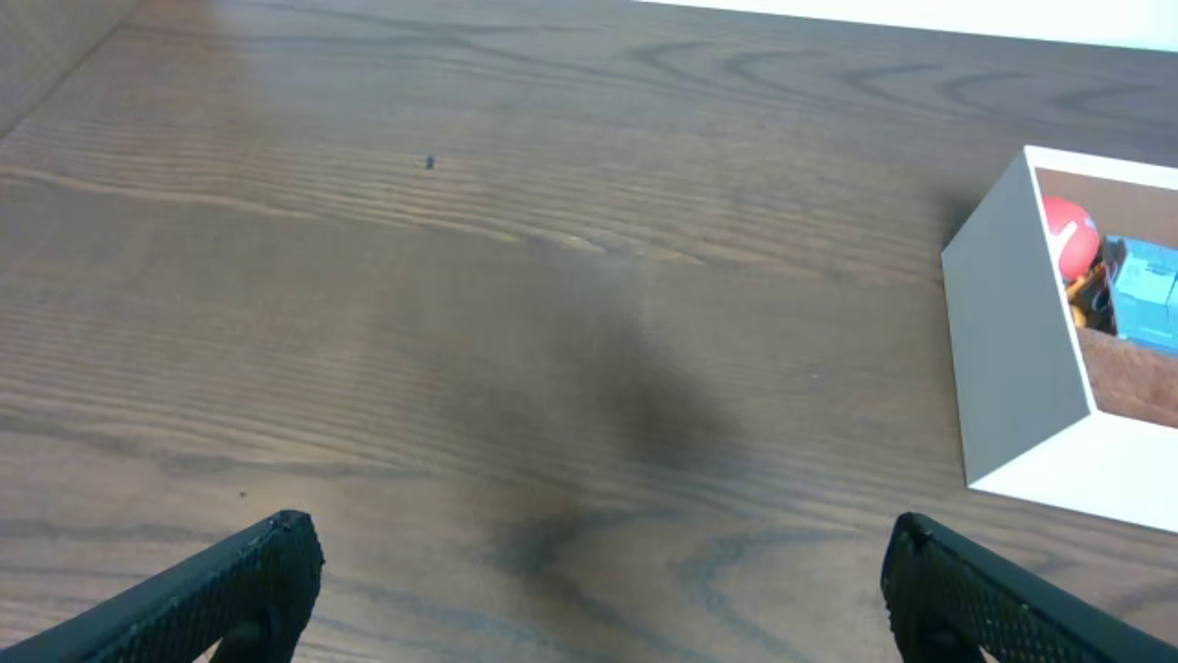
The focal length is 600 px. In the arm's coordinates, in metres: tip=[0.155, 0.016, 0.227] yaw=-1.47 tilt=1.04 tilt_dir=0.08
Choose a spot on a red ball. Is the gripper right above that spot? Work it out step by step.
Red ball: pixel (1074, 240)
Where the gripper would land: below the image
Error right in the image ≈ 0.292 m
Error up in the image ≈ 0.217 m
Image right, in the arm's axes = (cos(yaw), sin(yaw)) = (cos(-1.47), sin(-1.47)) = (0.101, -0.995)
Image up, in the arm's axes = (-sin(yaw), cos(yaw)) = (0.995, 0.101)
Move = error right × image right + error up × image up = 0.292 × (0.101, -0.995) + 0.217 × (0.995, 0.101) = (0.245, -0.269) m
Goal = tip + move = (0.155, 0.016) + (0.245, -0.269) = (0.400, -0.253) m
Length of the move = √(0.245² + (-0.269)²) = 0.364 m
Lined up (within 0.02 m)? 0.364 ≥ 0.02, so no
